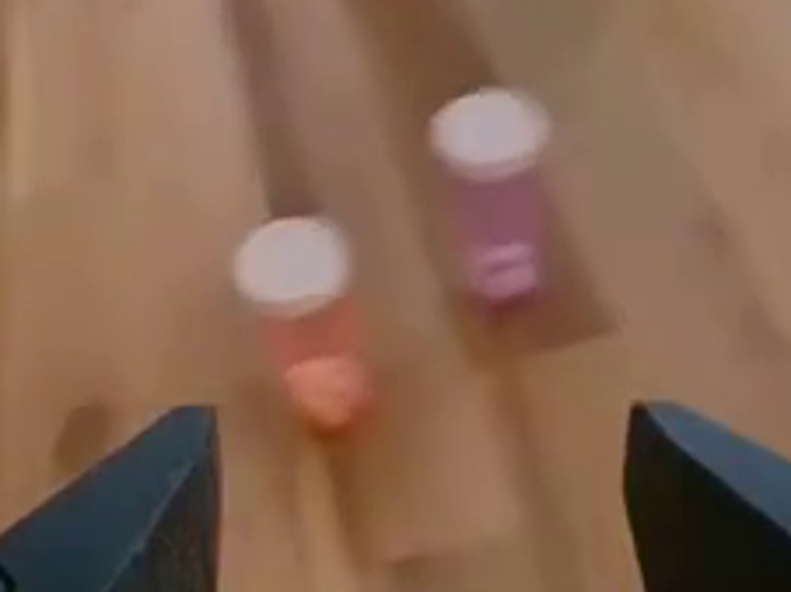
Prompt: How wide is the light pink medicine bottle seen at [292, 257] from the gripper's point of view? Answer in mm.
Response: 23 millimeters

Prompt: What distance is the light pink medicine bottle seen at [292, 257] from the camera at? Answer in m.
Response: 0.272 meters

